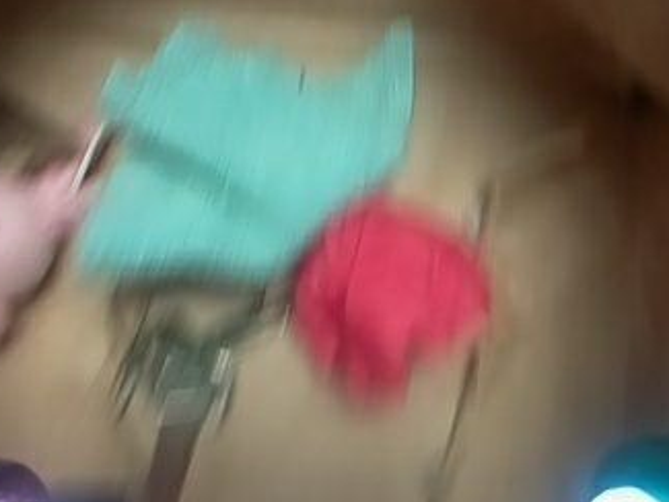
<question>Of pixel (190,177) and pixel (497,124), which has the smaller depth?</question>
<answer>Pixel (190,177)</answer>
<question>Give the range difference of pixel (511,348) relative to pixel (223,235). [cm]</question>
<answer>5.1 cm</answer>
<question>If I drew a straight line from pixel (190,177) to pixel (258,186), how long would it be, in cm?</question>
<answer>1.7 cm</answer>
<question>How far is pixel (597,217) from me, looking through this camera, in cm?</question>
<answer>22.4 cm</answer>
